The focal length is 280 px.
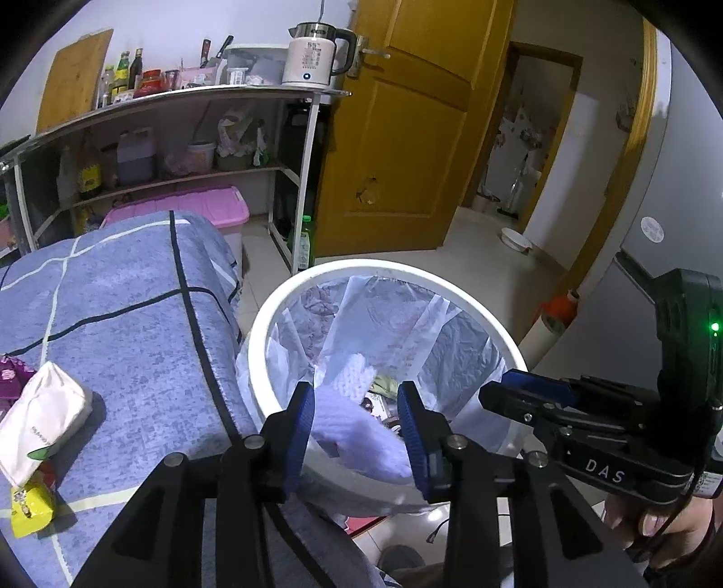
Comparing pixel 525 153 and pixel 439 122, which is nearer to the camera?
pixel 439 122

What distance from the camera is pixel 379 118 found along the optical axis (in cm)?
88.1

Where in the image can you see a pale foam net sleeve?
(356,426)

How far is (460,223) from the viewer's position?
2.091 m

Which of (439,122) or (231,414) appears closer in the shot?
(231,414)

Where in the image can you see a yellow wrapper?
(29, 508)

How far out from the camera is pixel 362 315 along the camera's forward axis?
320 mm

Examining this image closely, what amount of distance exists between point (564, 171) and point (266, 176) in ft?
7.139

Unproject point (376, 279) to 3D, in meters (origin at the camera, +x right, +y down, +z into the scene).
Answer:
(0.020, -0.040, 0.305)

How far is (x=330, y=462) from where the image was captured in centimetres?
13.9

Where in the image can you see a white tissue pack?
[42,418]

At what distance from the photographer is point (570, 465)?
0.256 ft

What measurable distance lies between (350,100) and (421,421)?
1.072 m

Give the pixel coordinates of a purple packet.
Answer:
[11, 376]

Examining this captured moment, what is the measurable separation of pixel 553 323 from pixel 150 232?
3.738ft

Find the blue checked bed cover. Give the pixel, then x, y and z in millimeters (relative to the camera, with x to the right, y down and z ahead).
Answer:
(136, 289), at (-207, -25, 197)

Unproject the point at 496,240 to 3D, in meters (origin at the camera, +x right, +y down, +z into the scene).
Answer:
(1.136, -0.619, 2.028)

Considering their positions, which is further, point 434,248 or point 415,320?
point 434,248

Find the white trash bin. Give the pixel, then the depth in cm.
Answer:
(506, 334), 25.6 cm

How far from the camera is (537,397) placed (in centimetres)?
13.0

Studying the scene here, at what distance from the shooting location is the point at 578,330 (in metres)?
0.513

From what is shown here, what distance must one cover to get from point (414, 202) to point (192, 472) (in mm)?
1385

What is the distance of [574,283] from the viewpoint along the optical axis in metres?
0.912
